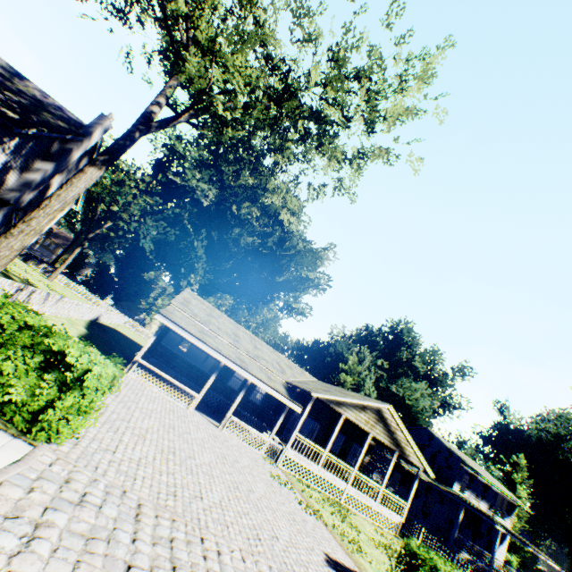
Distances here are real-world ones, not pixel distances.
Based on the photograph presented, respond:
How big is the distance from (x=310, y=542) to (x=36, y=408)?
29.0 ft

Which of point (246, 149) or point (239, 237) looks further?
point (239, 237)

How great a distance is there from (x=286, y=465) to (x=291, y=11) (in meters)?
24.5

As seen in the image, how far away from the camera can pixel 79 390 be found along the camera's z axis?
5613 mm

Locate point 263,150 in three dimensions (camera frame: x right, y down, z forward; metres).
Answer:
(-1.46, -8.67, 18.31)

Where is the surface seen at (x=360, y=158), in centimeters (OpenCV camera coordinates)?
(351, -599, 1345)

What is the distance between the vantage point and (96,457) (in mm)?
6188

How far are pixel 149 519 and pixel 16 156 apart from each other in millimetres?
20004

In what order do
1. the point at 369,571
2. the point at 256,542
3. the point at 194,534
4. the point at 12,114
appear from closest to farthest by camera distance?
the point at 194,534
the point at 256,542
the point at 369,571
the point at 12,114

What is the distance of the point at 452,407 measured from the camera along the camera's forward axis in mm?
49750

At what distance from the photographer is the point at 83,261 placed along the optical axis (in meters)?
44.6

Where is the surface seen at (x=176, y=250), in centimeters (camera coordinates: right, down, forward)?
(-1808, -583, 4722)

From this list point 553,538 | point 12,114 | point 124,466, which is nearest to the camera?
point 124,466

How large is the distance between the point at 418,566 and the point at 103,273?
6116 centimetres

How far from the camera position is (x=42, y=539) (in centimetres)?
365

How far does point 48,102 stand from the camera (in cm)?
1878

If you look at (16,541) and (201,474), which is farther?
(201,474)

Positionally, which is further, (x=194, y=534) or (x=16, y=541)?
(x=194, y=534)

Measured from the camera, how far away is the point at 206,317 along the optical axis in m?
21.8

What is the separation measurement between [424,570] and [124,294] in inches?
2450

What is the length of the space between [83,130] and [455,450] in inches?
1895

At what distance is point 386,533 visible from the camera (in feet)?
57.9

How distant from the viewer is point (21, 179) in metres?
17.1
